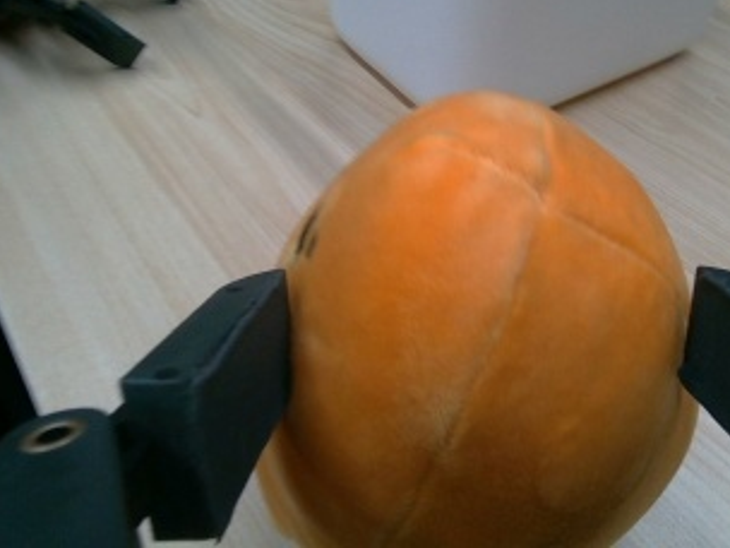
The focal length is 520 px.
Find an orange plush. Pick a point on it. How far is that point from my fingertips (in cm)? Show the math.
Where the fingertips would meet: pixel (484, 289), depth ≈ 11.2 cm
Orange plush: pixel (488, 424), depth ≈ 7.9 cm
Ahead = object depth − fingertip depth = 7.9 − 11.2 = -3.3 cm
Right of the fingertips ≈ -0.2 cm
Down from the fingertips ≈ 1.8 cm
Total distance = √(ahead² + right² + down²) = √((-3.3)² + (-0.2)² + 1.8²) = 3.8 cm
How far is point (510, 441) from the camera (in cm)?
7.9
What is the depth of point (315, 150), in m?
0.297
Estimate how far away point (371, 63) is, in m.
0.342
